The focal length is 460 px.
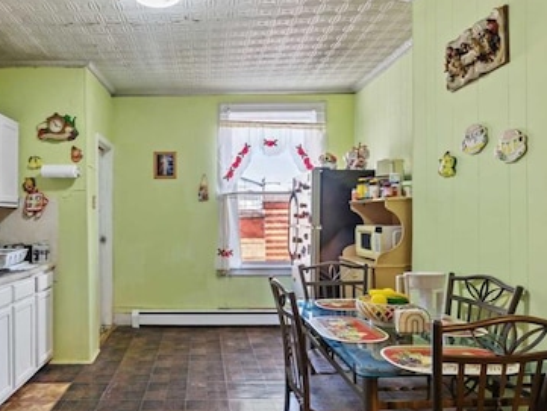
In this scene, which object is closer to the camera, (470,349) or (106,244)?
(470,349)

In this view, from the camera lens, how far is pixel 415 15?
126 inches

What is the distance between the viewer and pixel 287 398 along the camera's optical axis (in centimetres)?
242

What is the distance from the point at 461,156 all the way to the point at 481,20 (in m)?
0.68

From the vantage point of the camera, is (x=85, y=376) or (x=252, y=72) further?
(x=252, y=72)

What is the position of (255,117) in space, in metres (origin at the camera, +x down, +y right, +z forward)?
(-1.00, -0.24, 5.29)

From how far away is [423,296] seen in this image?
239 centimetres

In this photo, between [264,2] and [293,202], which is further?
[293,202]

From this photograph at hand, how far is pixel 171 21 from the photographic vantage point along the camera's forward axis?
129 inches

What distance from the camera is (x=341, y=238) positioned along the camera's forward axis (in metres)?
4.22

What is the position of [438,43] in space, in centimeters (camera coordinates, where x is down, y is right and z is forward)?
(-95, 95, 296)

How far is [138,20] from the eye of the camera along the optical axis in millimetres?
3208

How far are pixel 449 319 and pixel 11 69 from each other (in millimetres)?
3865

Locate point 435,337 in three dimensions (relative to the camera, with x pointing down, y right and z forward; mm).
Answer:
(401, 476, 1473)

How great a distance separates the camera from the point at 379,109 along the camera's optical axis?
4724 millimetres

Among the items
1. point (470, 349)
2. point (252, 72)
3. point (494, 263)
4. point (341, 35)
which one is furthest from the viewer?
point (252, 72)

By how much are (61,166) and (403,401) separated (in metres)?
3.22

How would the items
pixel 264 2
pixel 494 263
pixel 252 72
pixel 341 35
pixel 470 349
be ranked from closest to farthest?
pixel 470 349, pixel 494 263, pixel 264 2, pixel 341 35, pixel 252 72

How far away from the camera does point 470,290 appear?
8.19 feet

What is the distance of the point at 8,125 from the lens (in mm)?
3523

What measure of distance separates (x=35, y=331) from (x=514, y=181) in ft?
10.8

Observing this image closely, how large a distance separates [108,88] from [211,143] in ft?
4.20

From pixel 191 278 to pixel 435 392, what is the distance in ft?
12.8
